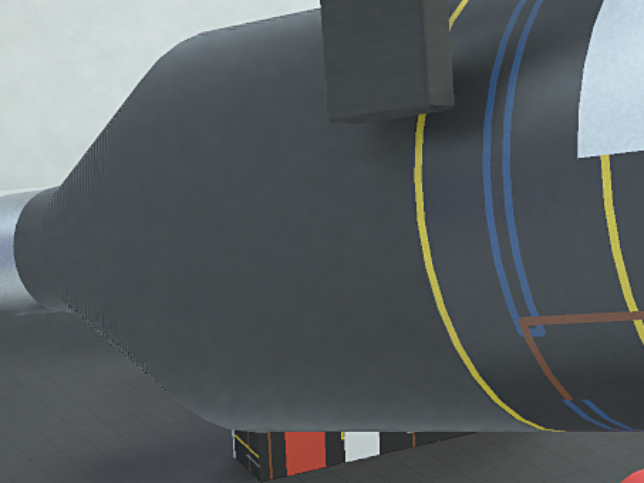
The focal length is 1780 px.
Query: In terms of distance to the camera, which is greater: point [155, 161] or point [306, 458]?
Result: point [306, 458]
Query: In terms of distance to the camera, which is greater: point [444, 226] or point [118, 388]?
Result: point [118, 388]
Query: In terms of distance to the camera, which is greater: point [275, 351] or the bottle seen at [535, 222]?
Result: point [275, 351]
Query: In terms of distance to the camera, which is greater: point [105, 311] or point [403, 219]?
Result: point [105, 311]
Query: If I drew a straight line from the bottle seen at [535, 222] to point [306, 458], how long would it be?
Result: ~62.0 cm
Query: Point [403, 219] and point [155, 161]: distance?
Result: ~6.3 cm
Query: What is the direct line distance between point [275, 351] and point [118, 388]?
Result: ~69.2 cm
